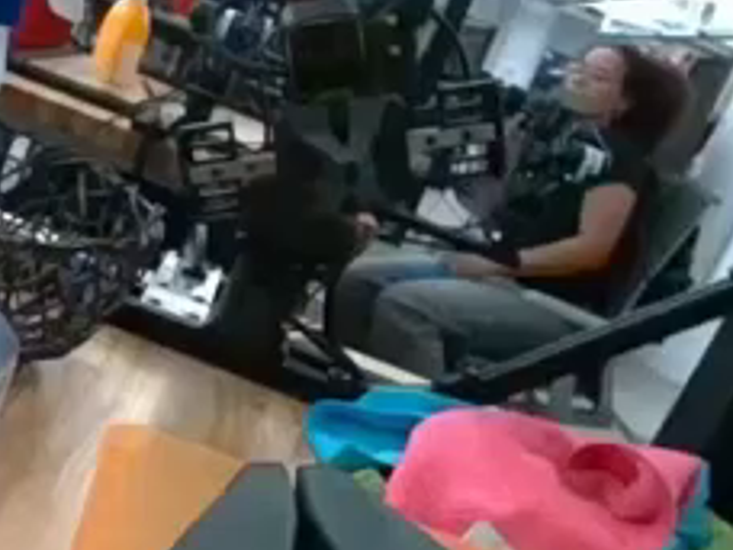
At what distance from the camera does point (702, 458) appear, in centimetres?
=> The camera is 80.4 centimetres from point (702, 458).
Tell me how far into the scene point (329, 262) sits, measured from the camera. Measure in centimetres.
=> About 75.9 centimetres.
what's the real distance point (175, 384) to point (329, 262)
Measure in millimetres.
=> It's about 148 millimetres.
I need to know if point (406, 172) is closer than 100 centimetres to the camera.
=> Yep.
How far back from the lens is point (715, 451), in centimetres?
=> Estimated at 80.3 centimetres.
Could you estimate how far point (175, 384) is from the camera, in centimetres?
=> Point (175, 384) sits about 68.7 centimetres away.
